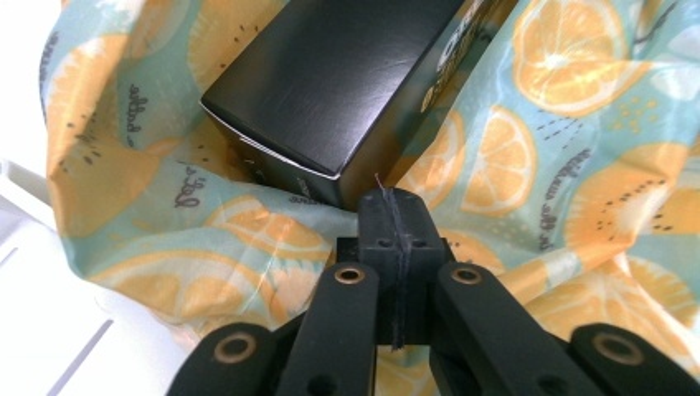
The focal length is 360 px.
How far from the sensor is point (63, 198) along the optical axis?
8.9 centimetres

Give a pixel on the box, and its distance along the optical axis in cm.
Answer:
(331,86), 10.2 cm

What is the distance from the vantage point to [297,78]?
0.339ft

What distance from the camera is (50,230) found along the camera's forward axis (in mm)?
146

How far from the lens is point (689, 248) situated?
0.110 m

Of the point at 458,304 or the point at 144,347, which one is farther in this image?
the point at 144,347

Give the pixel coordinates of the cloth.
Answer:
(535, 183)

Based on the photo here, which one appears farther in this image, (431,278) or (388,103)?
(388,103)

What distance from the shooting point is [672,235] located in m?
0.113

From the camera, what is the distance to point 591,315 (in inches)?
3.46

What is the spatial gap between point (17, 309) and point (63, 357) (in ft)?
0.094

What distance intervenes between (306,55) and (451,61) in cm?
6.2

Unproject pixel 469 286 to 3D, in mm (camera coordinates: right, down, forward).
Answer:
(23, 17, 68)

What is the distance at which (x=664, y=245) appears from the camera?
11.3 centimetres

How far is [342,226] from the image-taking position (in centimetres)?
9.6

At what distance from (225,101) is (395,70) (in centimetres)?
5.0

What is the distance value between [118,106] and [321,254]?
0.222 feet

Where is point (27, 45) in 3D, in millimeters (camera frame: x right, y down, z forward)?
(-168, -80, 186)

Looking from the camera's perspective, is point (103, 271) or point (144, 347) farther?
point (144, 347)
